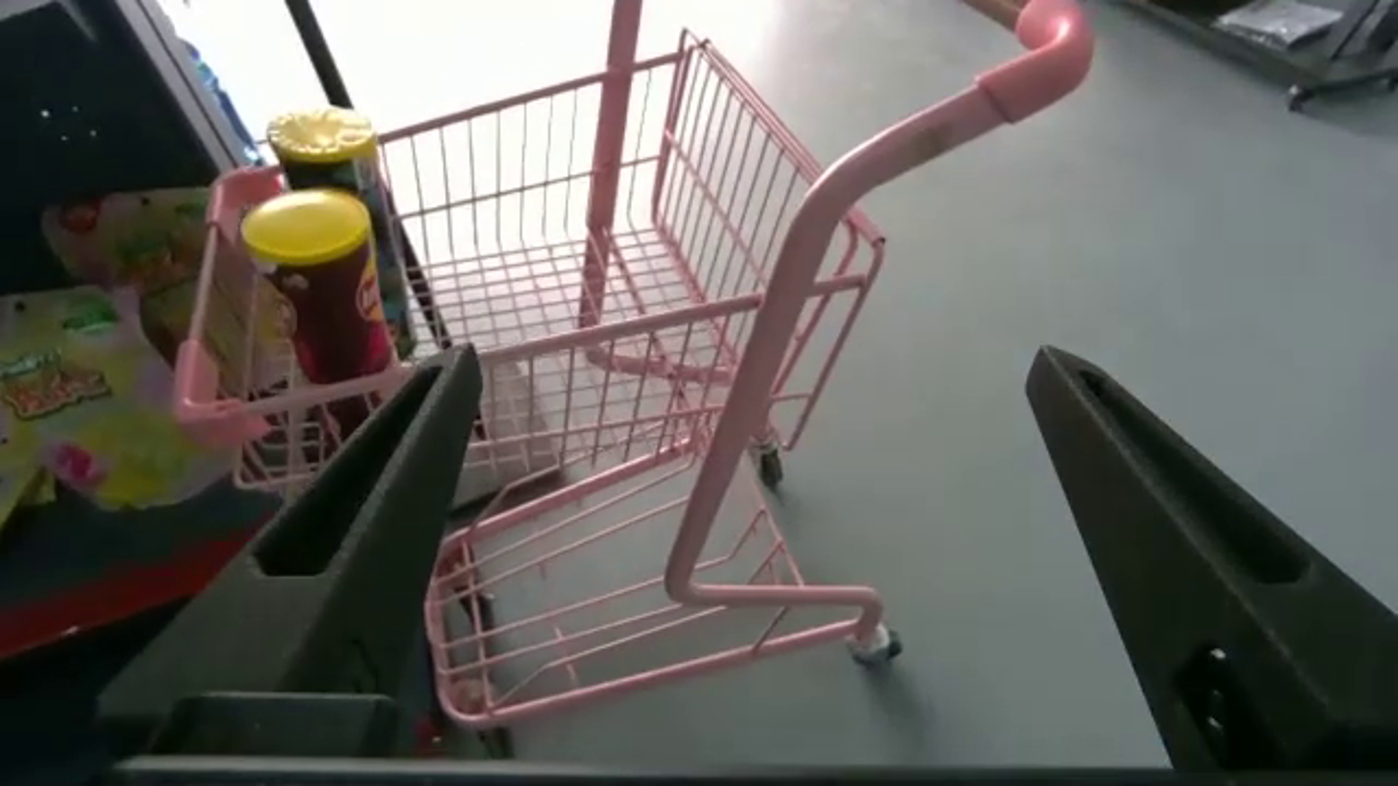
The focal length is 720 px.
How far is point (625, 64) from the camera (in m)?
0.708
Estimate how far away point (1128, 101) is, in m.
2.141
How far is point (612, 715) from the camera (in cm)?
102.0
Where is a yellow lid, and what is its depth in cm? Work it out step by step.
Pixel: (309, 225)
Opposite edges: (243, 228), (368, 228)
Size in pixels = 368 - 243 = 125 px
Actual size ≈ 6.9 cm
Depth = focal length · actual size / size in pixels = 720 · 6.9 / 125 = 39.7 cm
